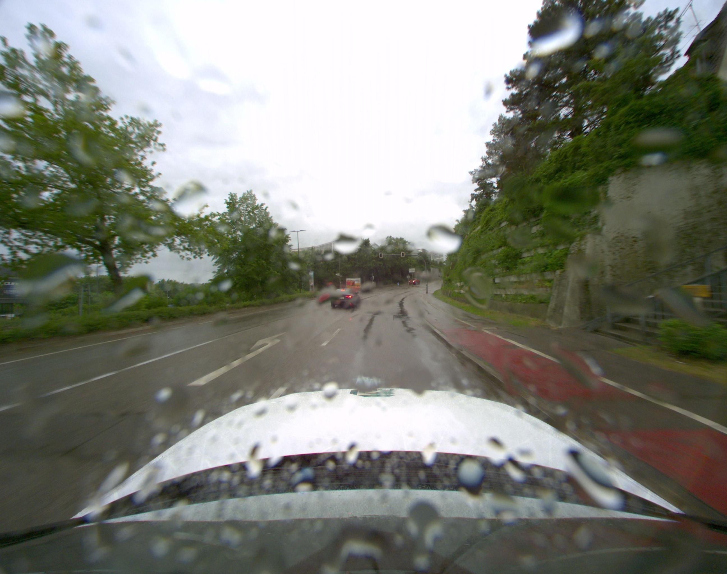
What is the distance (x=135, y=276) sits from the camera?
12252mm

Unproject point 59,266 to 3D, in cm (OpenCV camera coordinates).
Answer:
(-1400, -87, 1234)

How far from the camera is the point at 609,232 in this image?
8381mm

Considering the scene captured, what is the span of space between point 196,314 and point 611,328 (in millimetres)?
17066

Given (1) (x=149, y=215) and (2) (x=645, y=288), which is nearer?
(2) (x=645, y=288)

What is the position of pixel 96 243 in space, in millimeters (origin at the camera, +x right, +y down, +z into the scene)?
(-11569, -1736, 11546)

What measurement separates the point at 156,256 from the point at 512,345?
641 inches

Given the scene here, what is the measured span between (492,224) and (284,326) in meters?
14.2

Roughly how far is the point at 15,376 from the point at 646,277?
13789mm

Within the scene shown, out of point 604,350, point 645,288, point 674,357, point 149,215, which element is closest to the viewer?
point 674,357

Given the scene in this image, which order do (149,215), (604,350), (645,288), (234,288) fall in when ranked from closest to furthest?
(604,350), (645,288), (149,215), (234,288)

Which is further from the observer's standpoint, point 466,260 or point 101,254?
point 466,260

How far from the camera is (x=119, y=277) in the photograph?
39.4ft

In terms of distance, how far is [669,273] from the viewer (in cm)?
778

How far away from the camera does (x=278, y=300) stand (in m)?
23.7

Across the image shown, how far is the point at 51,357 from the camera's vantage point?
21.0ft

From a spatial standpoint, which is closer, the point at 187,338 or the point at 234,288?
the point at 187,338

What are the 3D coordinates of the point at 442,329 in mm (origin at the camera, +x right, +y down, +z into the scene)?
(2358, 1399, 8706)

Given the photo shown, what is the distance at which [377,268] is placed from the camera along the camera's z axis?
236ft

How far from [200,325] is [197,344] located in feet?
15.6

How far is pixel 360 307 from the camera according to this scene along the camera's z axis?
1959cm

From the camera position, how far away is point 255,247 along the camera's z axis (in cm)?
2307

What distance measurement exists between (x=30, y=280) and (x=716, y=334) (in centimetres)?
2146
